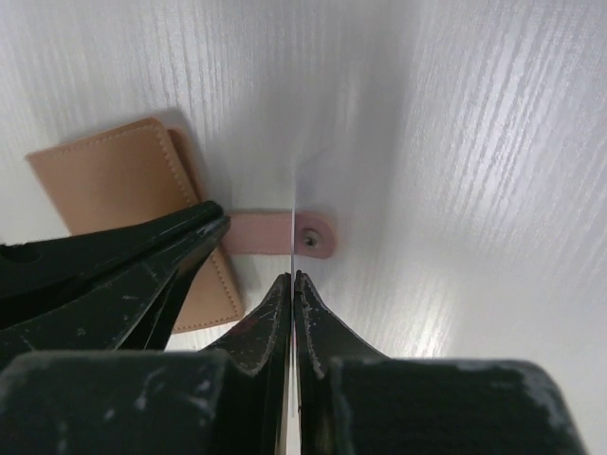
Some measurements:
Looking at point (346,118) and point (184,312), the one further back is point (184,312).
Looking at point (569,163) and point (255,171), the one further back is point (255,171).
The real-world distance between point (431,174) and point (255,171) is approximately 7 centimetres.
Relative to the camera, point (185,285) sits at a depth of 15 centimetres.
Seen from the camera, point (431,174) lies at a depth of 14 centimetres.
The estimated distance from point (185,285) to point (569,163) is 15 centimetres.
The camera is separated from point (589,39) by 11 centimetres.
